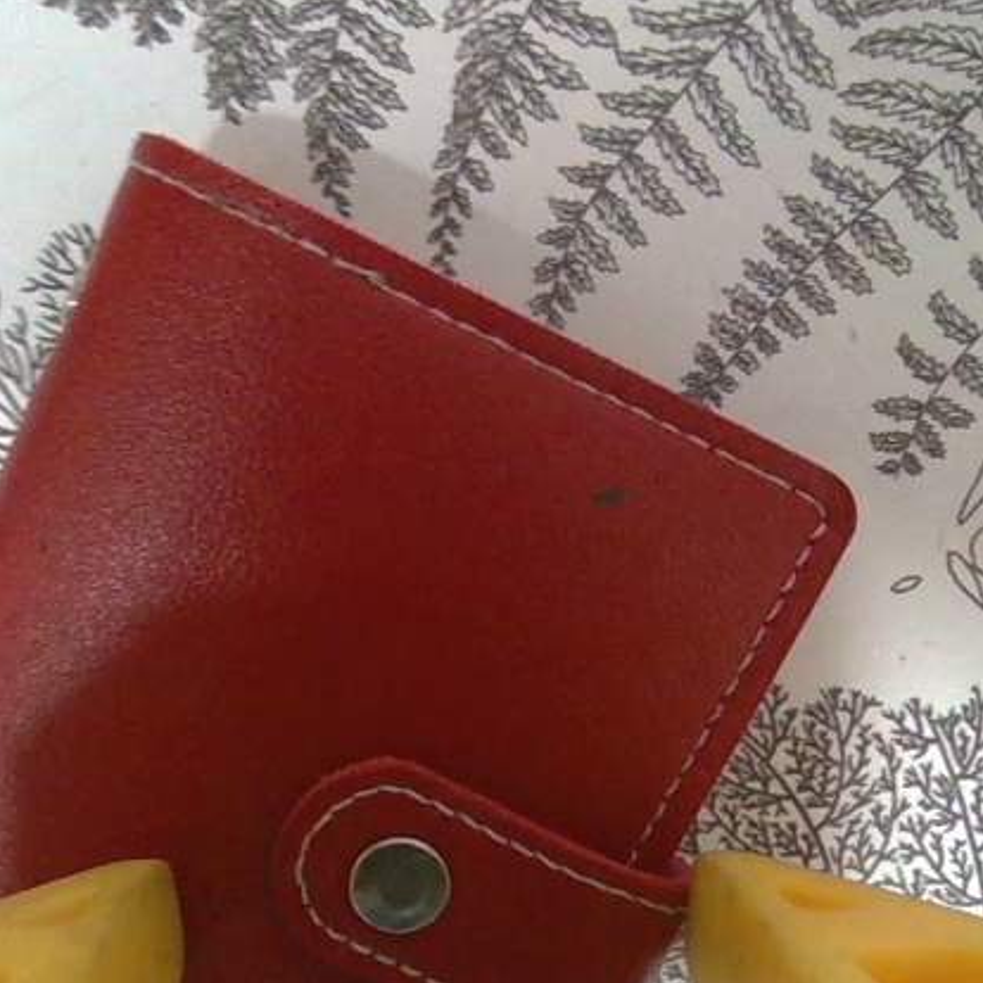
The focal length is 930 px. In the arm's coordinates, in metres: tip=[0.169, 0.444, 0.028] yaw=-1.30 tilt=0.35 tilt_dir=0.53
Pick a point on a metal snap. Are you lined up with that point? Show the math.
Metal snap: at (402, 884)
Spot straight below the gripper: (434, 898)
Gap right in the image ≈ -0.003 m
Gap up in the image ≈ 0.005 m
Image right, in the arm's axes = (cos(yaw), sin(yaw)) = (cos(-1.30), sin(-1.30)) = (0.267, -0.964)
Image up, in the arm's axes = (-sin(yaw), cos(yaw)) = (0.964, 0.267)
Move = gap right × image right + gap up × image up = -0.003 × (0.267, -0.964) + 0.005 × (0.964, 0.267) = (0.004, 0.004) m
Target = tip + move = (0.169, 0.444) + (0.004, 0.004) = (0.173, 0.448) m
Distance to move = √(0.004² + 0.004²) = 0.006 m
Lined up (within 0.02 m)? 0.006 < 0.02, so yes
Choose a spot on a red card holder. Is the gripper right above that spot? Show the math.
Red card holder: at (354, 580)
Spot straight below the gripper: (434, 898)
Gap right in the image ≈ -0.006 m
Gap up in the image ≈ 0.033 m
Image right, in the arm's axes = (cos(yaw), sin(yaw)) = (cos(-1.30), sin(-1.30)) = (0.267, -0.964)
Image up, in the arm's axes = (-sin(yaw), cos(yaw)) = (0.964, 0.267)
Move = gap right × image right + gap up × image up = -0.006 × (0.267, -0.964) + 0.033 × (0.964, 0.267) = (0.030, 0.015) m
Target = tip + move = (0.169, 0.444) + (0.030, 0.015) = (0.199, 0.459) m
Distance to move = √(0.030² + 0.015²) = 0.034 m
Lined up (within 0.02 m)? 0.034 ≥ 0.02, so no
